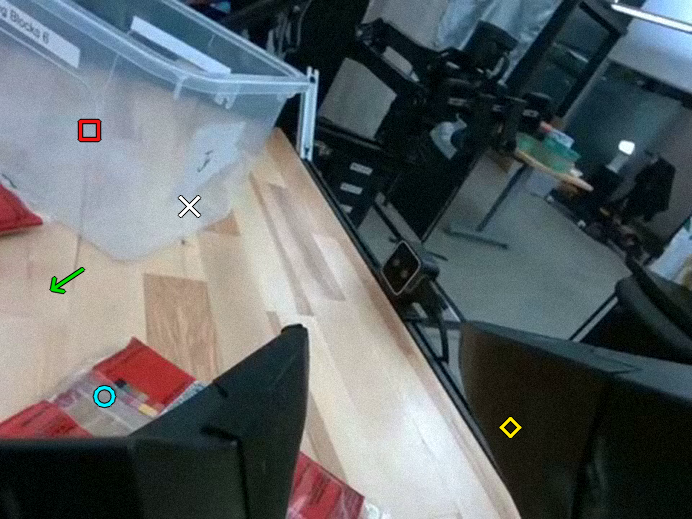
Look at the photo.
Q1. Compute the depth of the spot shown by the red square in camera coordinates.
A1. 29.9 cm.

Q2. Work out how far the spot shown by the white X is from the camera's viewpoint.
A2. 37.6 cm.

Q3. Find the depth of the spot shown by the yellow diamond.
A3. 7.8 cm.

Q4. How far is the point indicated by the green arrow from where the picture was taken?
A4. 29.4 cm.

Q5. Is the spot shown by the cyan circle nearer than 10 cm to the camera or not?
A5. No.

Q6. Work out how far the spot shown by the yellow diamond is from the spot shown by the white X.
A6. 34.3 cm.

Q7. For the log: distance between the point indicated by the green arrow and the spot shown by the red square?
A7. 10.5 cm.

